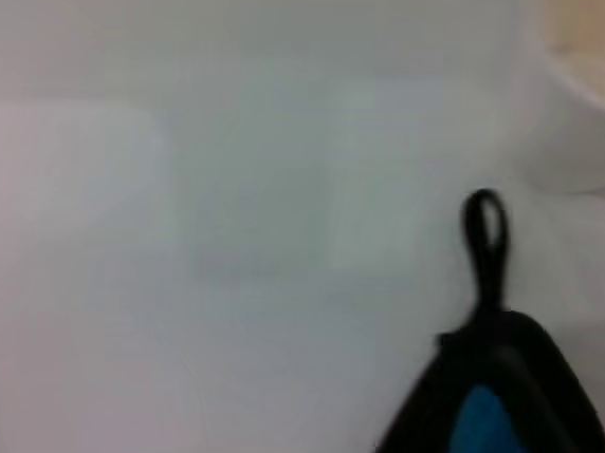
Input: Find the depth of the spot at x=217, y=257. (in mm)
Output: About 217mm.
Input: I want to know how far the white tabletop at x=181, y=238 is from the camera. (in mm)
Output: About 219mm.
Input: Let me know the depth of the spot at x=393, y=152. (in mm)
Output: About 222mm.
Input: depth of the spot at x=238, y=206
(in mm)
Output: About 221mm.
Input: The spot at x=304, y=183 and the white tabletop at x=181, y=238: distance in mm?
Output: About 46mm.
Input: Let me know the depth of the spot at x=376, y=233. (in mm)
Output: About 216mm.
Input: What's the distance from my viewpoint to the spot at x=304, y=183 in mm?
Output: About 221mm.
